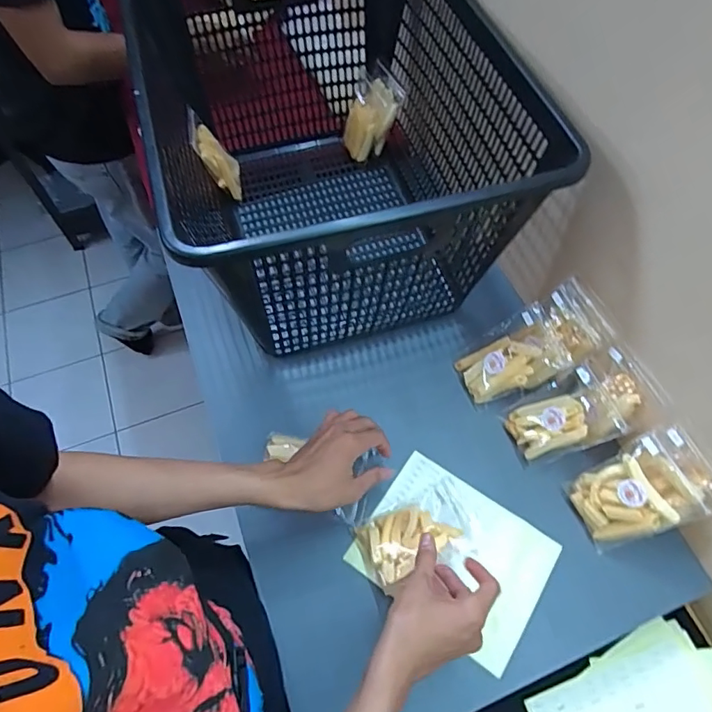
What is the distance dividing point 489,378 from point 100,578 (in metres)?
0.503

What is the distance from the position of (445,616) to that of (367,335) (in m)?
0.398

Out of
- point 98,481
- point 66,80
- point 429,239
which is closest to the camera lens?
point 98,481

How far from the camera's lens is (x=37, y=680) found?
9.10 inches

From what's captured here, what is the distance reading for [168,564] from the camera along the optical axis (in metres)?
0.385

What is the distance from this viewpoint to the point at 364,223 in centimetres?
44.9

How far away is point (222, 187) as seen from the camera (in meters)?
0.869

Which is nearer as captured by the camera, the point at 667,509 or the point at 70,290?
the point at 667,509

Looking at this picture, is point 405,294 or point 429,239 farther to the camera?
point 405,294

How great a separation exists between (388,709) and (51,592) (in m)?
0.298

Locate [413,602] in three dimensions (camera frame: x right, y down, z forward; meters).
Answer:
(0.054, 0.232, 0.477)

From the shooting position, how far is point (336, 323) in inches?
27.18

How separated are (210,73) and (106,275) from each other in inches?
48.05

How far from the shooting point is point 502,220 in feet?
1.834

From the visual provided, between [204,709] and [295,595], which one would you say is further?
[295,595]

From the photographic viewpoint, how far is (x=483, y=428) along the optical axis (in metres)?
0.691

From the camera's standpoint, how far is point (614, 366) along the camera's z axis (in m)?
0.626

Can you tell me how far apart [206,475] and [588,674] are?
511 mm

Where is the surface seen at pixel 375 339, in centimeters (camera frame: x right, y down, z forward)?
(2.9, -2.5, 75.2)

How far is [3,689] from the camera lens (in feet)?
0.712

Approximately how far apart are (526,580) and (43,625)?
1.674 feet

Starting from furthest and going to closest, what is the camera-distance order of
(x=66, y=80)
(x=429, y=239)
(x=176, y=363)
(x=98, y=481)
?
(x=176, y=363)
(x=66, y=80)
(x=429, y=239)
(x=98, y=481)

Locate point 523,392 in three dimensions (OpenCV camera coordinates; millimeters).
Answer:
(225, 49, 679)
